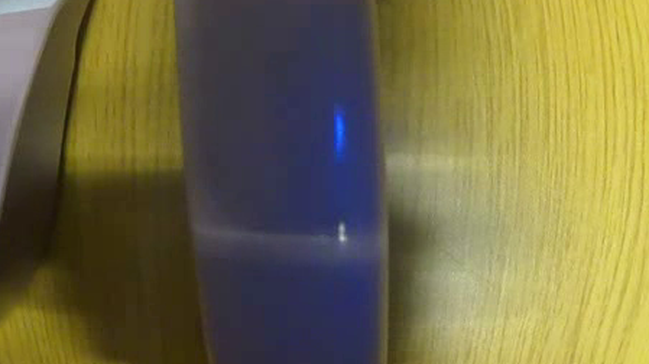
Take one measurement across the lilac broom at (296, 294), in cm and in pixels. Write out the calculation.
Real size: about 3.6 cm
Endpoints: (200, 301), (386, 288)
Apparent size = sqrt((386 - 200)^2 + (301 - 288)^2) = 186 px
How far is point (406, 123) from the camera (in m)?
0.128
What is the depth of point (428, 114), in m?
0.126
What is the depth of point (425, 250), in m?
0.139
